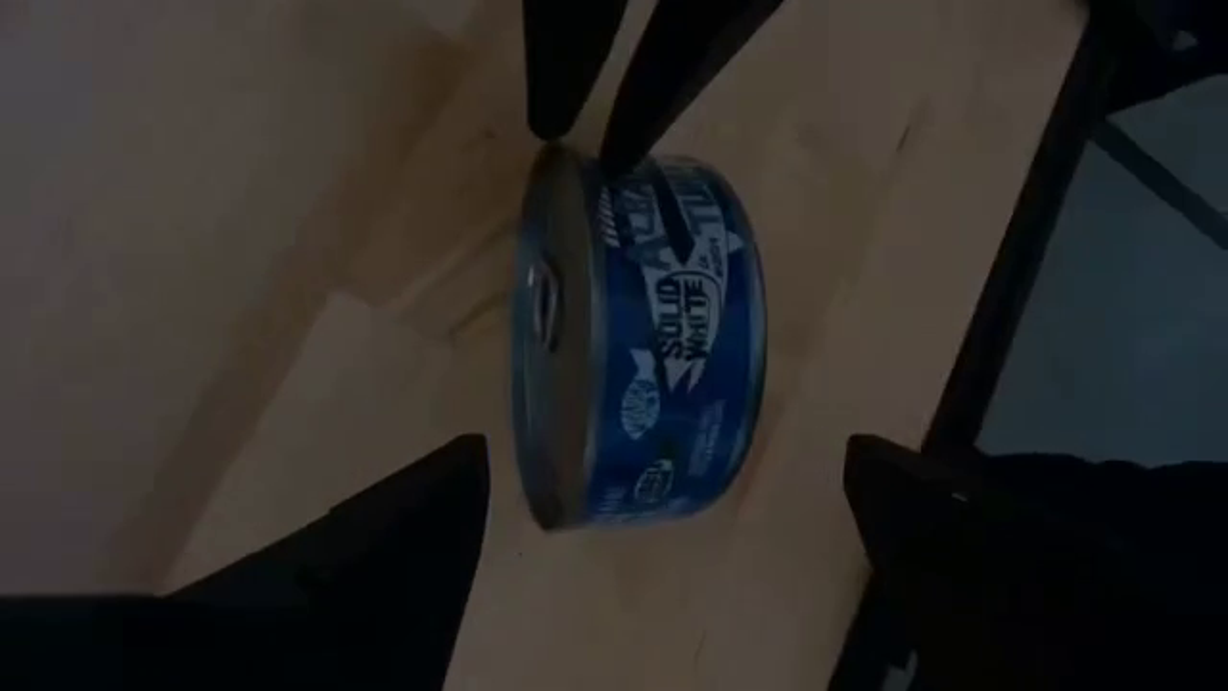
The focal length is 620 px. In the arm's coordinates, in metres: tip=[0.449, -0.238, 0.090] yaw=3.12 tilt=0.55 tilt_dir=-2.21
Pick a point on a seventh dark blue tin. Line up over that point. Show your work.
Seventh dark blue tin: pixel (643, 344)
Going straight down, the gripper lands at: (676, 459)
Error right in the picture ≈ -0.009 m
Error up in the picture ≈ 0.020 m
Picture right, in the arm's axes = (cos(yaw), sin(yaw)) = (cos(3.12), sin(3.12)) = (-1.000, 0.022)
Picture up, in the arm's axes = (-sin(yaw), cos(yaw)) = (-0.022, -1.000)
Move = error right · picture right + error up · picture up = -0.009 · (-1.000, 0.022) + 0.020 · (-0.022, -1.000) = (0.009, -0.020) m
Target = tip + move = (0.449, -0.238) + (0.009, -0.020) = (0.458, -0.258) m
Length of the move = √(0.009² + (-0.020)²) = 0.022 m
Lined up to begin with (within 0.02 m)? 0.022 ≥ 0.02, so no
